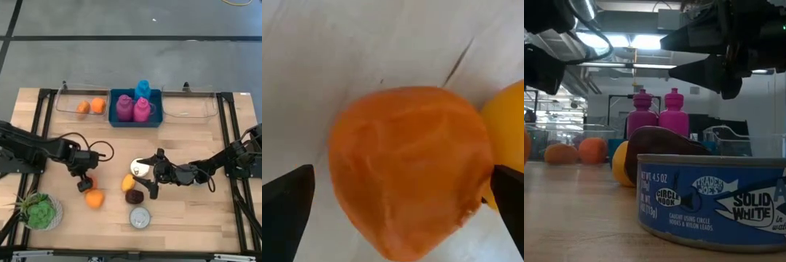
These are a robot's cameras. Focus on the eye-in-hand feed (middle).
* **in-plane offset from the tool axis to the red-orange fruit @ (409, 169):** right 0.002 m; up 0.011 m
